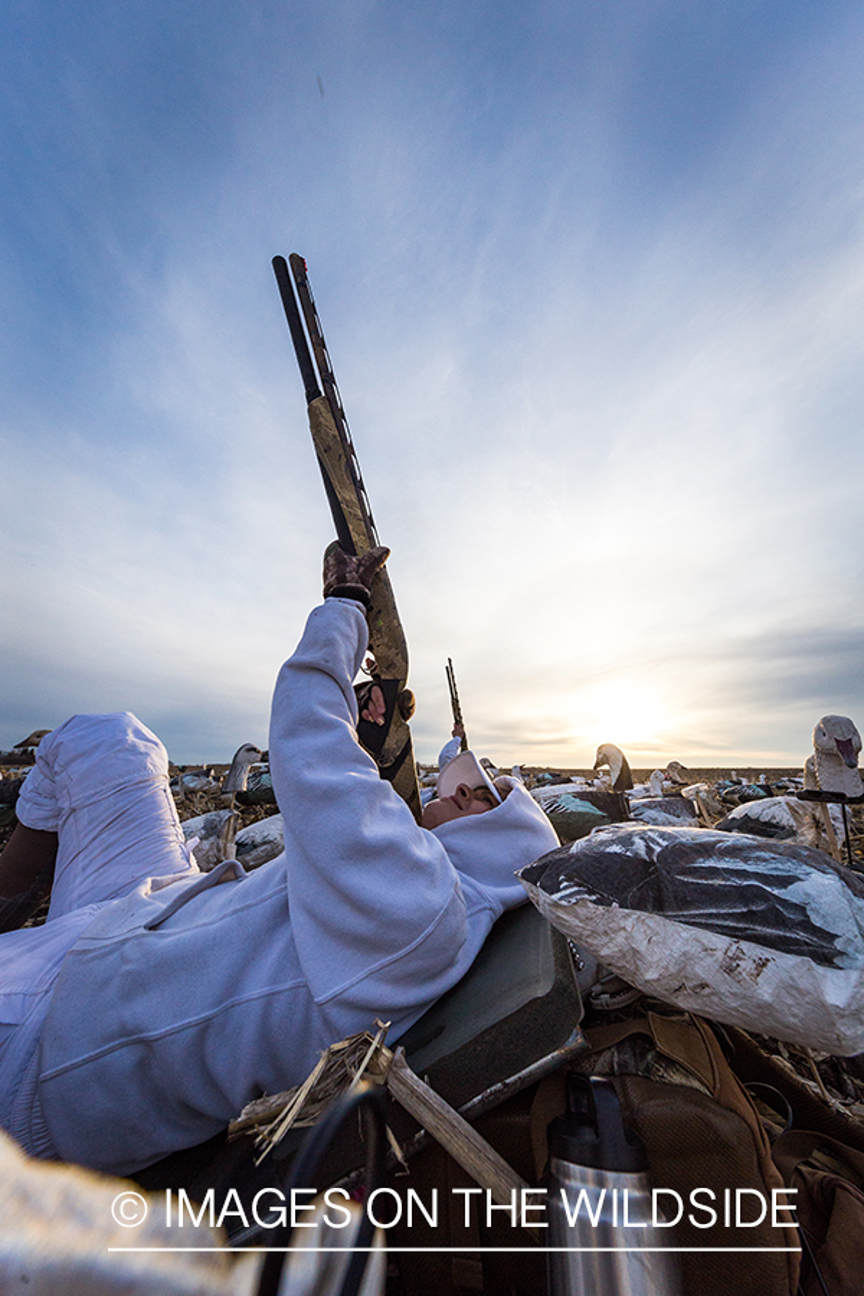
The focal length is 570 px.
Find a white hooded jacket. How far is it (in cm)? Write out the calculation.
Position in the image: (272, 936)
Edge pixels: (56, 1148), (519, 785)
Size in the image = sqrt((519 - 56)^2 + (1148 - 785)^2) = 588 px
Real size: about 72.0 cm
Distance from the camera = focal length * real size / size in the image = 570 * 72.0 / 588 = 69.8 cm
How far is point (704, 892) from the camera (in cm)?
65.1
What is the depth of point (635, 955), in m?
0.67
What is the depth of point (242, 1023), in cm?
68.3
